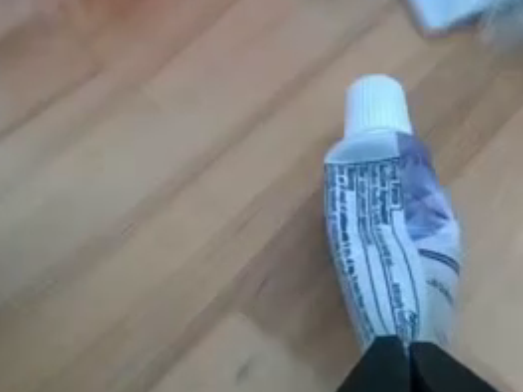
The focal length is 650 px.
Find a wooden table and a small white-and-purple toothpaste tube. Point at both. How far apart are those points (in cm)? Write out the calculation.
Wooden table: pixel (106, 239), depth ≈ 14.8 cm
Small white-and-purple toothpaste tube: pixel (386, 225), depth ≈ 13.2 cm
Gap across the image ≈ 6.4 cm
Depth gap = 14.8 - 13.2 = 1.6 cm
Distance = √(gap across the image² + depth gap²) = √(6.4² + 1.6²) = 6.6 cm
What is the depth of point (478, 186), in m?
0.17
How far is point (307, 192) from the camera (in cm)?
16.2
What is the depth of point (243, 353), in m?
0.14
